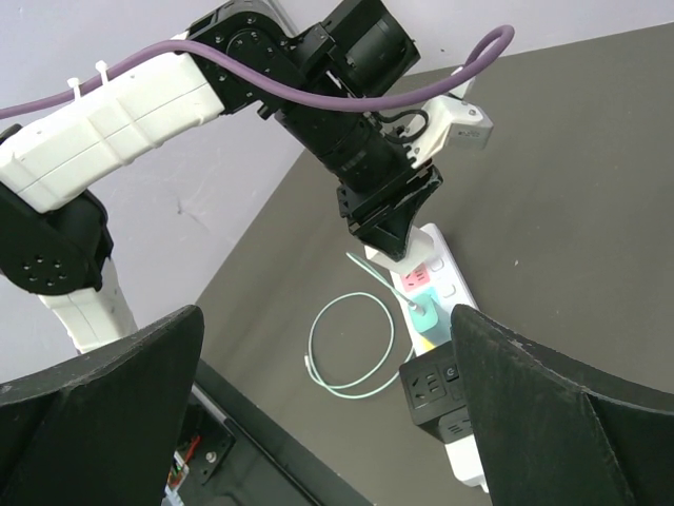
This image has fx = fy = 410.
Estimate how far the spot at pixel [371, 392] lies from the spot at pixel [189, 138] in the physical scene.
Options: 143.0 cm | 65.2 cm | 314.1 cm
65.2 cm
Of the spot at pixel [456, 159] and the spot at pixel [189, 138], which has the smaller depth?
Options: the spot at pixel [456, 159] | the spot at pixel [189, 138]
the spot at pixel [456, 159]
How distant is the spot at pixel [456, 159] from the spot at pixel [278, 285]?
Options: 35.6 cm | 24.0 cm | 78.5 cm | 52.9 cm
35.6 cm
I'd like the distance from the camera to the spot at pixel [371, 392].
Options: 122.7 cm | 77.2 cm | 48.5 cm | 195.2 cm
48.5 cm
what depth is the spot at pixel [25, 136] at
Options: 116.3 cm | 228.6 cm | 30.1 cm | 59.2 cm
30.1 cm
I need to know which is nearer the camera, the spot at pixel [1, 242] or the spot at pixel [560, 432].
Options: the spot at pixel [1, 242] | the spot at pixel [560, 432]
the spot at pixel [560, 432]
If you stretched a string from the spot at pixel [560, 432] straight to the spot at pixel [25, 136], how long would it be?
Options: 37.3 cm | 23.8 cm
37.3 cm
